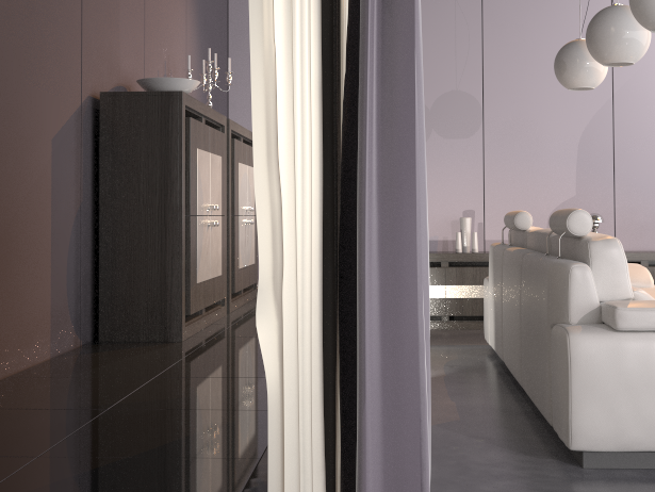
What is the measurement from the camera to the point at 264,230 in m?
1.16

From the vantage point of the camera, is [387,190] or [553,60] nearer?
[387,190]

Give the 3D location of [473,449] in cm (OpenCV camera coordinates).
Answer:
(52, 72, 340)

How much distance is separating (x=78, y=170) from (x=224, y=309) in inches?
55.2

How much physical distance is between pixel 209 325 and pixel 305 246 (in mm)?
3354

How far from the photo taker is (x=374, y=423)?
1.62 meters

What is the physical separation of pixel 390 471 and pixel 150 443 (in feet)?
2.72

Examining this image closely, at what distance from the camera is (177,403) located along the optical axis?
2.75 metres

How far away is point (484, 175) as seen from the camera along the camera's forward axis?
729cm

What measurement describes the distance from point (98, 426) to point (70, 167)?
1.64 metres

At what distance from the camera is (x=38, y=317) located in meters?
3.51

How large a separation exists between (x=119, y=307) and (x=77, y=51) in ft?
3.59

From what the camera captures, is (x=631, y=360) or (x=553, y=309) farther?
(x=553, y=309)

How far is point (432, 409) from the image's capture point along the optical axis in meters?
4.10

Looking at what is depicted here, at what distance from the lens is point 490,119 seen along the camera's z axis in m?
7.26

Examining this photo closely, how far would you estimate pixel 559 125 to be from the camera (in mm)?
7221

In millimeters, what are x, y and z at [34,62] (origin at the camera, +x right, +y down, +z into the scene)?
(-1066, -669, 3424)

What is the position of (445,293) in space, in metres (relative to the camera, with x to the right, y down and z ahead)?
(0.86, 0.34, 6.90)

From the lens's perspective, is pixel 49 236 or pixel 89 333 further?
pixel 89 333

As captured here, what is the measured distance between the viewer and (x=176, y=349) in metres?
3.84

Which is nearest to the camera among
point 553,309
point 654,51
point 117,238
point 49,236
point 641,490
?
point 641,490

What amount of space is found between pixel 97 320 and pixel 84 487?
235cm

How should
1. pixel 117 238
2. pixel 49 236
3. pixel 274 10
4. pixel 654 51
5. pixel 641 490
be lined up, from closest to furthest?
pixel 274 10, pixel 641 490, pixel 49 236, pixel 117 238, pixel 654 51
